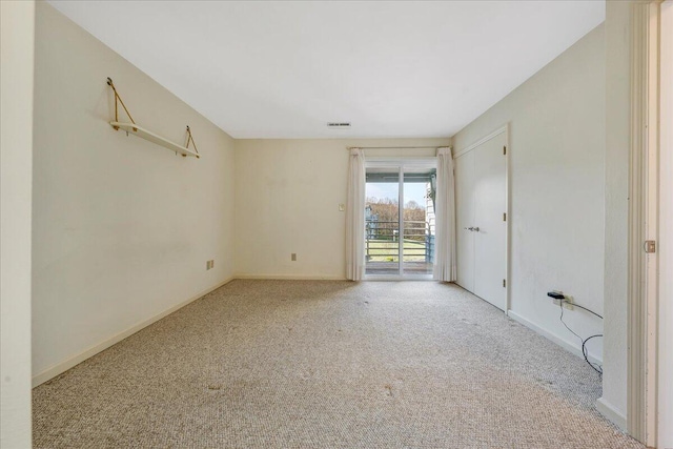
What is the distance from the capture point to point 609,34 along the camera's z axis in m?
1.32

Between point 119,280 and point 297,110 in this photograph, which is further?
point 297,110

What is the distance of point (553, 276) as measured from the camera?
2170mm

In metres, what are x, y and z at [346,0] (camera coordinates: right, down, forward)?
(0.06, -1.43, 1.58)

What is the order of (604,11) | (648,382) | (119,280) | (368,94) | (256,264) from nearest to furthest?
(648,382), (604,11), (119,280), (368,94), (256,264)

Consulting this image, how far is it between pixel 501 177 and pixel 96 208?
13.0ft

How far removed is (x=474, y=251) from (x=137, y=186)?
410 centimetres

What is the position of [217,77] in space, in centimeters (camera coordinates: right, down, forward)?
(-120, -147, 248)

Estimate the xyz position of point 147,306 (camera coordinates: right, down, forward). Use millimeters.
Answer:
(-1874, 814, 2455)

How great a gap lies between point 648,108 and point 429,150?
10.4 feet

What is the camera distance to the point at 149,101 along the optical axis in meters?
2.49

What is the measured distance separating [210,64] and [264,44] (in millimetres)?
635

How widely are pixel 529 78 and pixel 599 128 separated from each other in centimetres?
98

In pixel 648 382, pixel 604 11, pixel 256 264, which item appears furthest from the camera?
pixel 256 264

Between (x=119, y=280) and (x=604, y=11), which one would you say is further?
(x=119, y=280)

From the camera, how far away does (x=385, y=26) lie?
1795mm

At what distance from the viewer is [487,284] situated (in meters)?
3.19

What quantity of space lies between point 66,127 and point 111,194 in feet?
1.77

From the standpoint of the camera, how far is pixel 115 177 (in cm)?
209

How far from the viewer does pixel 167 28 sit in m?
1.85

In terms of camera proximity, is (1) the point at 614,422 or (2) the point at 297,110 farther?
(2) the point at 297,110

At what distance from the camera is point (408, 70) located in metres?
2.32

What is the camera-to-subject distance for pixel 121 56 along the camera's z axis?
2.15 metres
